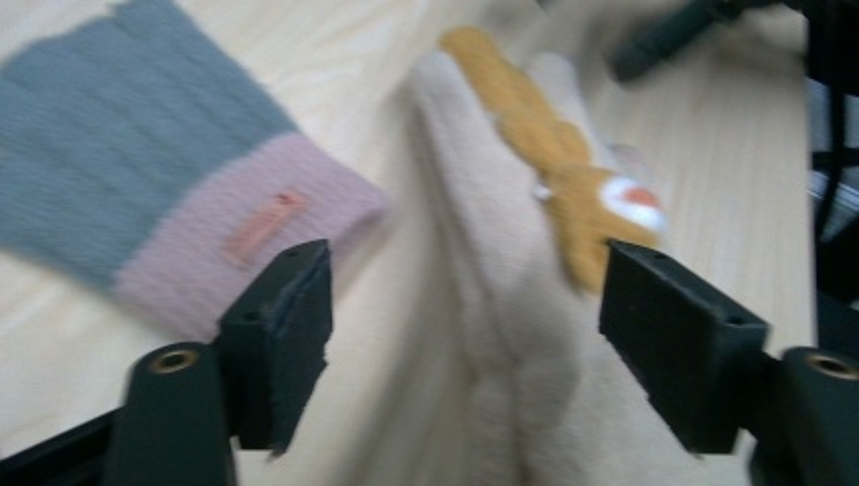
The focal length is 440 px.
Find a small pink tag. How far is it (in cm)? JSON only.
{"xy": [266, 221], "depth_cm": 14.2}
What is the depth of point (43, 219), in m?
0.14
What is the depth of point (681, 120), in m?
0.24
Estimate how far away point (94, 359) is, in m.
0.13
